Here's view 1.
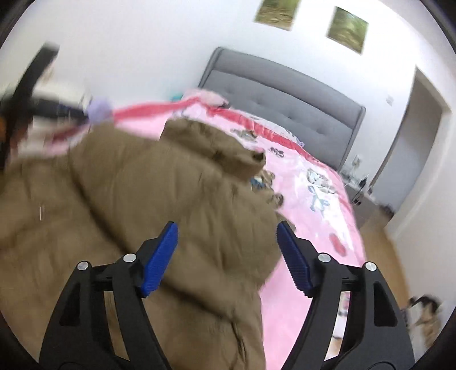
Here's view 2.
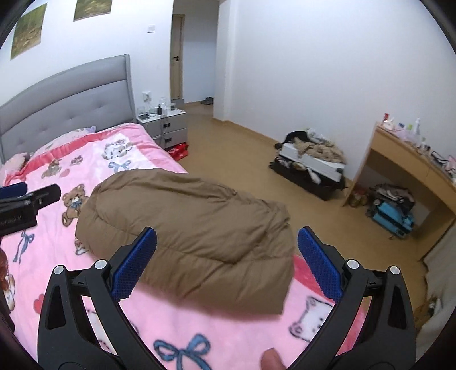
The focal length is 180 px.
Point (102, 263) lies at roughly 0.06 m from the camera.
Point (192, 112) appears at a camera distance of 3.25 m.
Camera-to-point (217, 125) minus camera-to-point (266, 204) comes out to 2.30 m.
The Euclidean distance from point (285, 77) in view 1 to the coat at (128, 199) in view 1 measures 1.62 m.
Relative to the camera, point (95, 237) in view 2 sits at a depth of 0.33 m.
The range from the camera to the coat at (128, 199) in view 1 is 0.20 m.
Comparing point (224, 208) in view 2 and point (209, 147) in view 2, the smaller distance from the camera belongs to point (224, 208) in view 2.
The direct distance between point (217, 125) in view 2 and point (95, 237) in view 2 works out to 2.57 m.
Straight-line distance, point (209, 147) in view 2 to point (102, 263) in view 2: 2.00 m.
